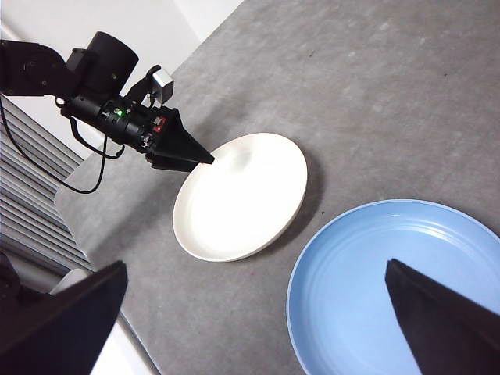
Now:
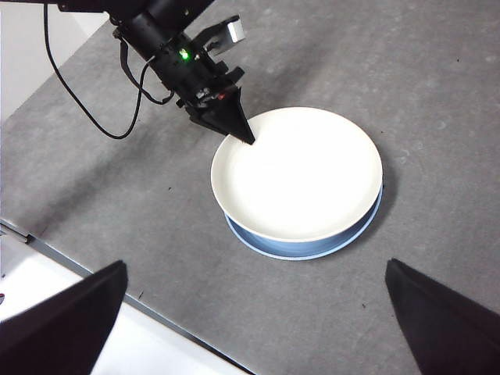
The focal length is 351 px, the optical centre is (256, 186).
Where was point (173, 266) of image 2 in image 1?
[220, 363]
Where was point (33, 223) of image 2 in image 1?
[103, 263]
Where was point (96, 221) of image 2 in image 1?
[155, 276]
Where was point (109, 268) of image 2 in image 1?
on the gripper
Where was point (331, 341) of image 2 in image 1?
out of view
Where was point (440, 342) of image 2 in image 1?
on the gripper
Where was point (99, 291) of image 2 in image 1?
on the gripper
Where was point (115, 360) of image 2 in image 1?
out of view
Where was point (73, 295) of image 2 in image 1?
on the gripper
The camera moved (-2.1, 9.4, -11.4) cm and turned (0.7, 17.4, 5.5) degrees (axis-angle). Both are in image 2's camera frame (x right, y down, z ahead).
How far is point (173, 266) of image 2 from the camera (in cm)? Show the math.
Same point in image 1: (220, 363)
Lens distortion: small
Corrected for the turn = (220, 363) rotated by (-0.7, -17.4, -5.5) degrees = (124, 390)
Parallax in y = 390 − 266 = 124 px
Pixels from centre = 390 − 186 = 204 px
Depth = (focal length × move down − pixels from centre × move ahead) ÷ parallax = (351 × 9.4 − 204 × (-11.4)) ÷ 124 = (3299.4 − (-2325.6)) ÷ 124 = 5625 ÷ 124 = 45.4 cm
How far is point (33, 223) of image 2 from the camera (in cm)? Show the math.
Same point in image 1: (103, 263)
Lens distortion: small
Corrected for the turn = (103, 263) rotated by (-0.7, -17.4, -5.5) degrees = (-38, 307)
Parallax in y = 307 − 223 = 84 px
Pixels from centre = 307 − 186 = 121 px
Depth = (focal length × move down − pixels from centre × move ahead) ÷ parallax = (351 × 9.4 − 121 × (-11.4)) ÷ 84 = (3299.4 − (-1379.4)) ÷ 84 = 4678.8 ÷ 84 = 55.7 cm
